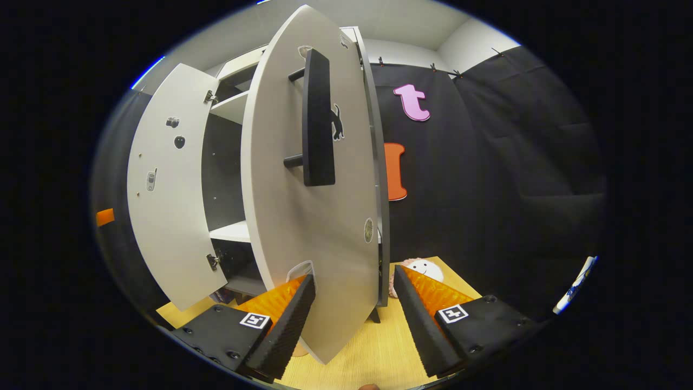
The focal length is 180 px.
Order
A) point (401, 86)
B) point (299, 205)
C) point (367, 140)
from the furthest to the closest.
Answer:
point (401, 86)
point (367, 140)
point (299, 205)

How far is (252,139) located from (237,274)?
605 mm

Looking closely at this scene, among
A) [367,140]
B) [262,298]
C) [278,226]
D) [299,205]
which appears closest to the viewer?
[262,298]

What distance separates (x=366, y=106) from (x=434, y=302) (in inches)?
14.79

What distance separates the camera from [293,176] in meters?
0.15

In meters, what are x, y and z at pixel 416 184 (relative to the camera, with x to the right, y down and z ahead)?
(0.332, -0.076, 0.773)

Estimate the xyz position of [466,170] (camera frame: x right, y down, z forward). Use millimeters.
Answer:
(635, -173, 746)

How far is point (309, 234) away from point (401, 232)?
2.333 feet

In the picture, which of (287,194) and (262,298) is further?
(287,194)

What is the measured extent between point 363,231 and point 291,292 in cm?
18.5

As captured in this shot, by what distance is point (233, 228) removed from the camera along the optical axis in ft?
1.51

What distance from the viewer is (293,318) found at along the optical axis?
79 mm

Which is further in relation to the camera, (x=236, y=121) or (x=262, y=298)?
(x=236, y=121)

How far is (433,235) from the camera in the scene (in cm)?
78.4

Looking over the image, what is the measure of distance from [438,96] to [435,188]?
640mm

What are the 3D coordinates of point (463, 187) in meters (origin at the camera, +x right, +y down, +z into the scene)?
(0.612, -0.071, 0.753)

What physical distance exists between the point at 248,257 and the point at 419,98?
122.3 cm

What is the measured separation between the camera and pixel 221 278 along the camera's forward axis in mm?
372

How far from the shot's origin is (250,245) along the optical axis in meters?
0.59

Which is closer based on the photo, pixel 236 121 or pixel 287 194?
pixel 287 194

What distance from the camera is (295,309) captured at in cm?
8.7

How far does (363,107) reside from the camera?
29.7 centimetres

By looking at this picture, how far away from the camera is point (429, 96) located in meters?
0.74
